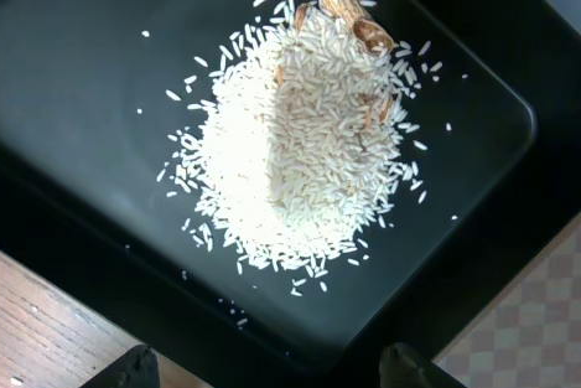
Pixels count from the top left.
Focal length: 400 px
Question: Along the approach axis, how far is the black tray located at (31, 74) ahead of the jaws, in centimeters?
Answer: 11.5 cm

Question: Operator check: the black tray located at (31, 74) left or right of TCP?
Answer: Left

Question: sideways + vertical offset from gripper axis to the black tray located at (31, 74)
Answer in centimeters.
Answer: 10.3 cm left and 5.4 cm up

